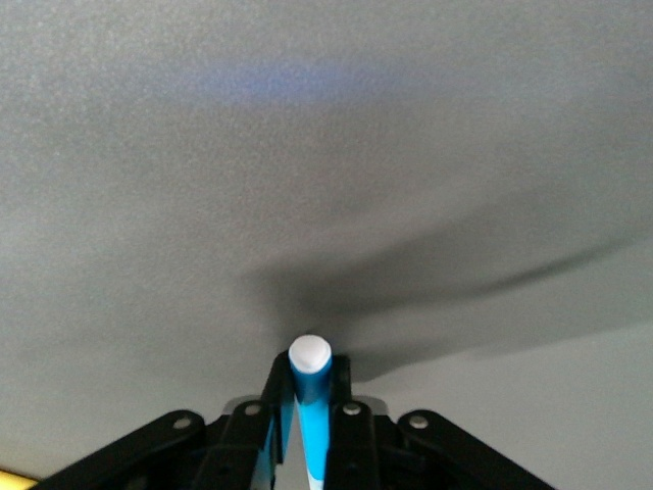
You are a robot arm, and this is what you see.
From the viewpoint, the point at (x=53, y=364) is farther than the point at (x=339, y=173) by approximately 5.5 centimeters.
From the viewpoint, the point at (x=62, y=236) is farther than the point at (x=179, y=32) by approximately 3.5 centimeters.
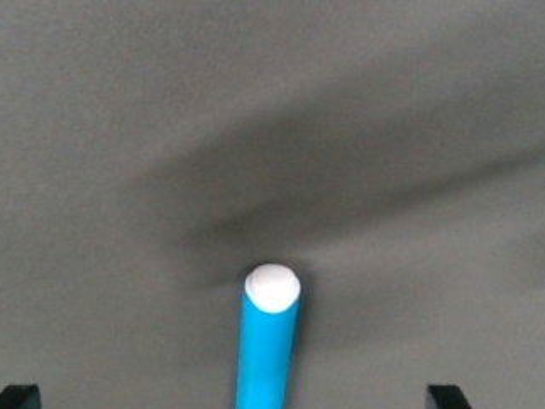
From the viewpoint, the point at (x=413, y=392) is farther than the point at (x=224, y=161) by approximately 6.2 centimeters.
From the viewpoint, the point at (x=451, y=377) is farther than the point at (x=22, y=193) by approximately 5.0 centimeters.
